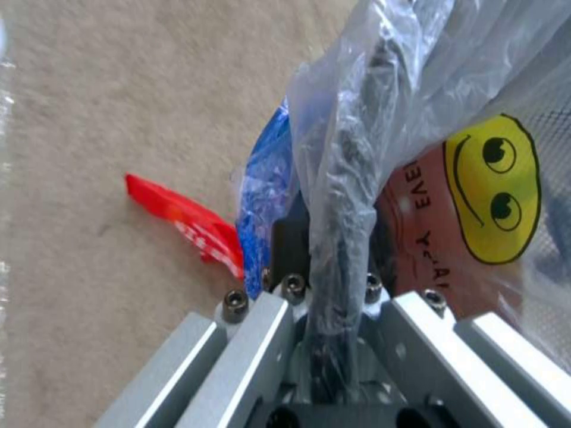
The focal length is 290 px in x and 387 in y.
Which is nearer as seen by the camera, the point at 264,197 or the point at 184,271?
the point at 264,197

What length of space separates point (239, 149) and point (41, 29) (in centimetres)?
29.3

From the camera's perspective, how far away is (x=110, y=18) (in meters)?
0.446

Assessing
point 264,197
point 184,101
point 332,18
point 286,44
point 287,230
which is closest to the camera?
point 287,230

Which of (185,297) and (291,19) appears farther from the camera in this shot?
(291,19)

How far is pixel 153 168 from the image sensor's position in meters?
0.416

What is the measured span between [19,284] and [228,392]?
36.7 centimetres

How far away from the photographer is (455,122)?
0.124 metres

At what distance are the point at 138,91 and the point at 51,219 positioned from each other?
0.180m

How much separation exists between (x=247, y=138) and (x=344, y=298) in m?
0.446

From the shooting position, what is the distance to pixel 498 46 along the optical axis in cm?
11.5

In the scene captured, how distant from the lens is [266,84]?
0.573 m

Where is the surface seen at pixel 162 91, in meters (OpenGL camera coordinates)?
(-0.195, 0.141, -0.456)

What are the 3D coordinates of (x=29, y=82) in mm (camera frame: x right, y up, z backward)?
(-325, 123, -366)

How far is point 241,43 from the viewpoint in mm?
570

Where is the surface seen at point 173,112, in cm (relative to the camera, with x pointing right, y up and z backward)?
(-17.6, 11.8, -45.7)

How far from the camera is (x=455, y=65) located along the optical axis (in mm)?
114

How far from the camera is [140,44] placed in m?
0.460

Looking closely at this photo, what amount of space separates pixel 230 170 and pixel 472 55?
40.0 cm

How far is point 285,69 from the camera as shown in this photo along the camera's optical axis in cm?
61.2

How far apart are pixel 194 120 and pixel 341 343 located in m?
0.436

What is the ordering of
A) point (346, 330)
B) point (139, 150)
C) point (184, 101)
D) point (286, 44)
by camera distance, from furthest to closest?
point (286, 44)
point (184, 101)
point (139, 150)
point (346, 330)
